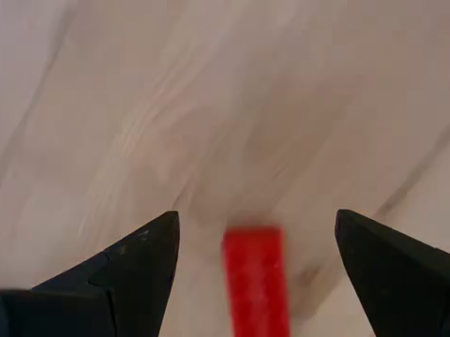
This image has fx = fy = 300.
To line the gripper up with the red block located at (254,280) in its own frame, it must move 5 cm down.
The fingertips would draw level with the red block located at (254,280) after a forward move of 4 cm.
